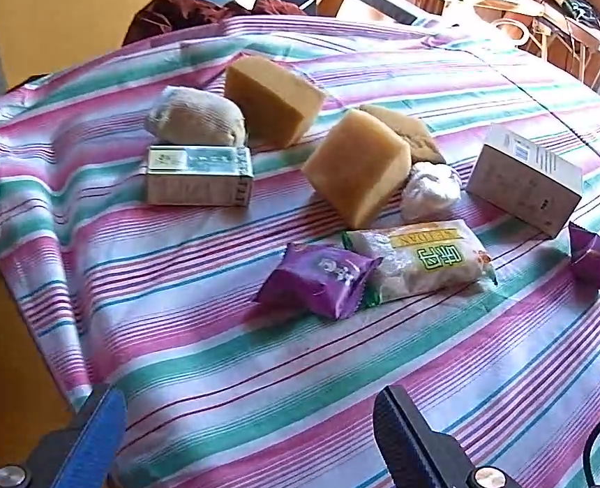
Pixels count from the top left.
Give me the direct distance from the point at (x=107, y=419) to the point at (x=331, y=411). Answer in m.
0.14

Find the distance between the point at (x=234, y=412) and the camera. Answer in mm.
200

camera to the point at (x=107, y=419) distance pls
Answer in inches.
4

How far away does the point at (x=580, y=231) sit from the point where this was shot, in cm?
31

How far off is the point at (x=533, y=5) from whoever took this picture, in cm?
102

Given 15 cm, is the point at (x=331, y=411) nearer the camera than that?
no

